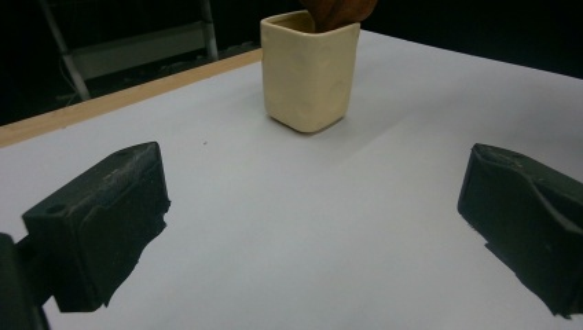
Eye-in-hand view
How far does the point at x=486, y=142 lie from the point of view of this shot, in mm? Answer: Seen from the camera, the point at x=486, y=142 lies at a depth of 334 mm.
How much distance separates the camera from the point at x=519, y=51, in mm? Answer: The z-distance from the camera to the point at x=519, y=51 is 534 mm.
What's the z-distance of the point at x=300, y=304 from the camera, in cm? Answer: Along the camera's viewing axis, the point at x=300, y=304 is 19.0 cm out.
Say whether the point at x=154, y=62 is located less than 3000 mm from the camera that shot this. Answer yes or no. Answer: Yes
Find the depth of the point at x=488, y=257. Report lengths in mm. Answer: The camera is separated from the point at x=488, y=257 by 218 mm.
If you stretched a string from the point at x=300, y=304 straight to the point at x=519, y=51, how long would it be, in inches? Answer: The point at x=300, y=304 and the point at x=519, y=51 sit about 23.9 in from each other.
